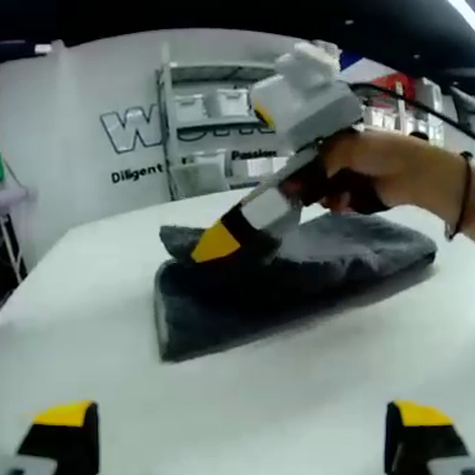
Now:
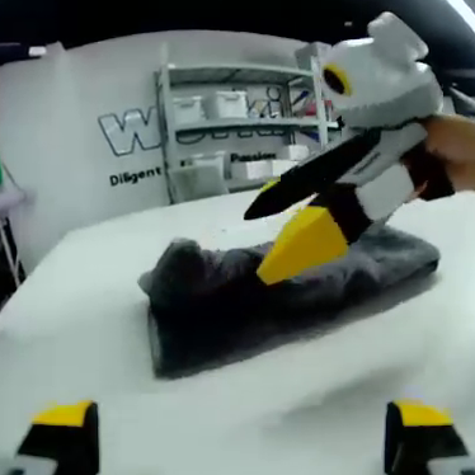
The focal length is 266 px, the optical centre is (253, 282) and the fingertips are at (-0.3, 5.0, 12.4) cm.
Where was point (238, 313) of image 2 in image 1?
[241, 299]
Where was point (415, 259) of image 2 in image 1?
[414, 251]
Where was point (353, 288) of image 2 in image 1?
[352, 278]
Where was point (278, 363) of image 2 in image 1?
[280, 353]
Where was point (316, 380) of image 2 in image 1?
[317, 370]
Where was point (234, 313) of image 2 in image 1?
[237, 299]
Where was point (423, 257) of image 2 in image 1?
[421, 249]
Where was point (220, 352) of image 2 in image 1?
[223, 339]
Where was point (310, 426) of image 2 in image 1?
[310, 419]
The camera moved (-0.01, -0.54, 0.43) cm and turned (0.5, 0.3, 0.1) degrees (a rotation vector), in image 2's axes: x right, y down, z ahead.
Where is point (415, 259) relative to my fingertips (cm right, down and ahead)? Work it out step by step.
Match in image 1: (414, 251)
Lens distortion: too large to triangulate
Depth by eye ≈ 26.6 cm
Right of the camera ≈ 18.9 cm
Down from the camera ≈ -2.7 cm
Offset = (right, down, depth) - fingertips = (18.9, -2.7, 26.6) - (-0.3, 5.0, 12.4) = (19.2, -7.7, 14.2) cm
Would the fingertips close on that exact spot? no
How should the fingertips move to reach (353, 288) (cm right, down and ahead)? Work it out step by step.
Match in image 1: (352, 278)
Lens distortion: small
With the camera's turn undone = (352, 278) rotated by (-0.5, -0.3, -0.1) degrees = (350, 280)
Shift in y = 280 - 288 = -8 px, too small to triangulate
Depth by eye ≈ 23.8 cm
Right of the camera ≈ 9.5 cm
Down from the camera ≈ 0.6 cm
Offset = (right, down, depth) - fingertips = (9.5, 0.6, 23.8) - (-0.3, 5.0, 12.4) = (9.8, -4.4, 11.4) cm
Would the fingertips close on that exact spot? no
